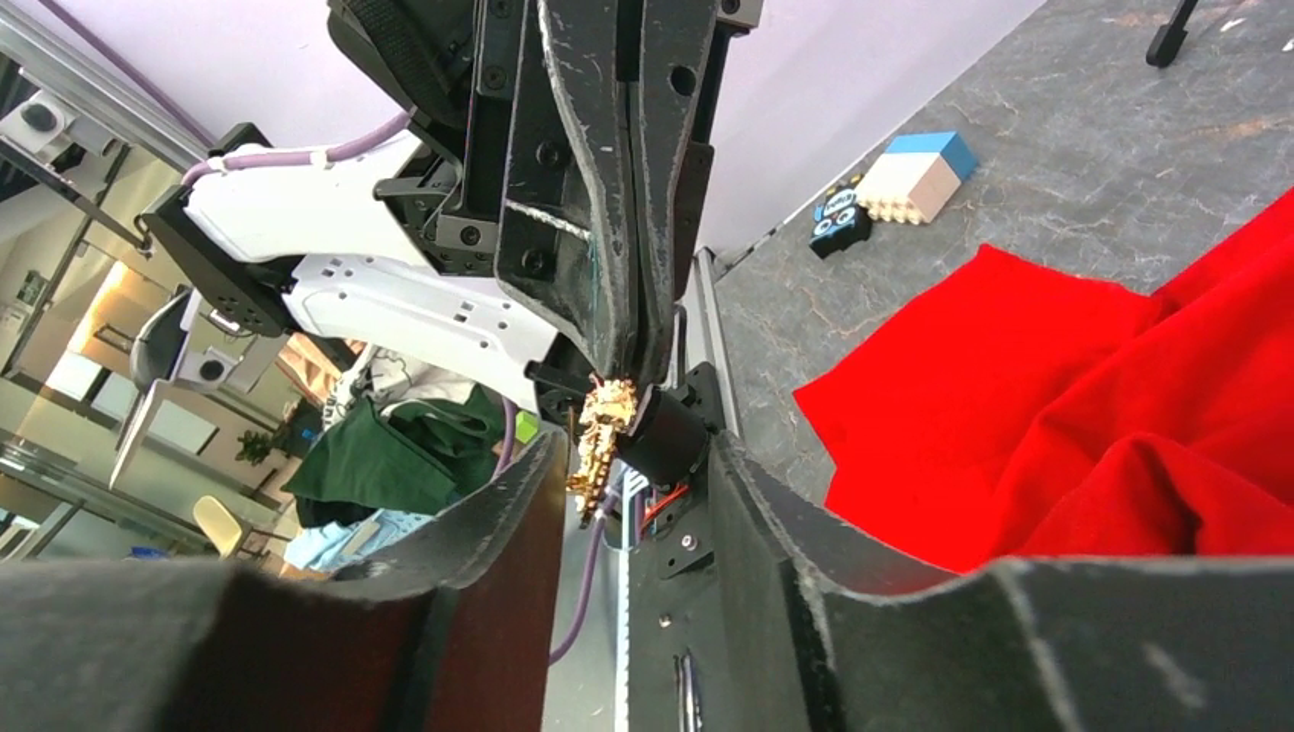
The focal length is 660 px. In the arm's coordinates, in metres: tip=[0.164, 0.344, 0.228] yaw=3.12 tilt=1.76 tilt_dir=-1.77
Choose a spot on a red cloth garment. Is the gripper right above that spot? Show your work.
Red cloth garment: pixel (1053, 418)
Where the gripper would land: below the image
Offset right in the image ≈ 0.072 m
Offset up in the image ≈ 0.107 m
Image right, in the arm's axes = (cos(yaw), sin(yaw)) = (cos(3.12), sin(3.12)) = (-1.000, 0.022)
Image up, in the arm's axes = (-sin(yaw), cos(yaw)) = (-0.022, -1.000)
Move = offset right × image right + offset up × image up = 0.072 × (-1.000, 0.022) + 0.107 × (-0.022, -1.000) = (-0.074, -0.105) m
New position = tip + move = (0.164, 0.344) + (-0.074, -0.105) = (0.090, 0.239) m
Distance to move = √((-0.074)² + (-0.105)²) = 0.128 m
Lined up (within 0.02 m)? 0.128 ≥ 0.02, so no
